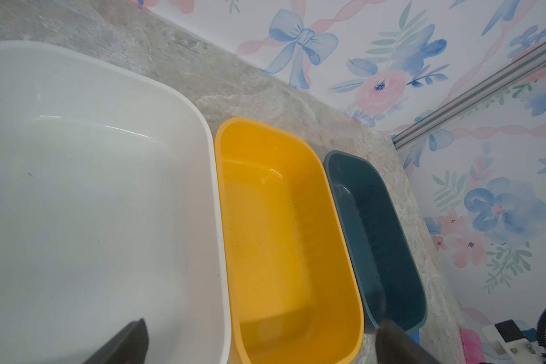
With the camera turning leftward, would whatever is at the centre of the current view leave the shot earlier or later than the white tub @ (x=75, y=241)?
Options: later | earlier
earlier
To push the white tub @ (x=75, y=241) off the farther of the photo's left and right edges, which side of it do I poke, left or right?
Options: right | left
left
